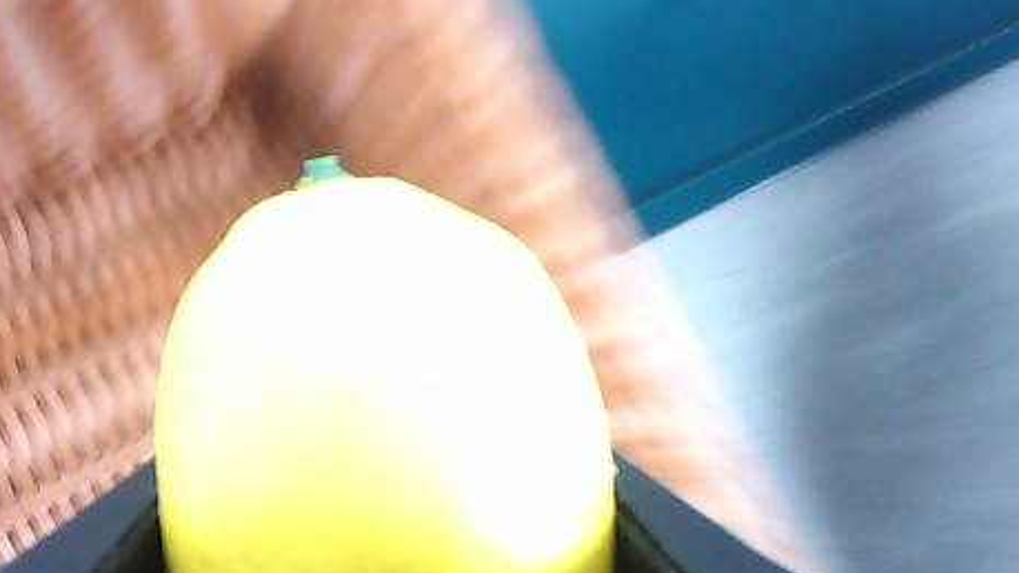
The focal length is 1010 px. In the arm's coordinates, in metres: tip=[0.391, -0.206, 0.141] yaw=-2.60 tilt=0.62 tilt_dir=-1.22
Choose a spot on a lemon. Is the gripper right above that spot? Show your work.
Lemon: at (389, 491)
Where the gripper would land: (384, 471)
Gap right in the image ≈ -0.005 m
Gap up in the image ≈ -0.004 m
Image right, in the arm's axes = (cos(yaw), sin(yaw)) = (cos(-2.60), sin(-2.60)) = (-0.857, -0.516)
Image up, in the arm's axes = (-sin(yaw), cos(yaw)) = (0.516, -0.857)
Move = gap right × image right + gap up × image up = -0.005 × (-0.857, -0.516) + (-0.004) × (0.516, -0.857) = (0.002, 0.006) m
Target = tip + move = (0.391, -0.206) + (0.002, 0.006) = (0.393, -0.200) m
Length of the move = √(0.002² + 0.006²) = 0.006 m
Lined up (within 0.02 m)? 0.006 < 0.02, so yes
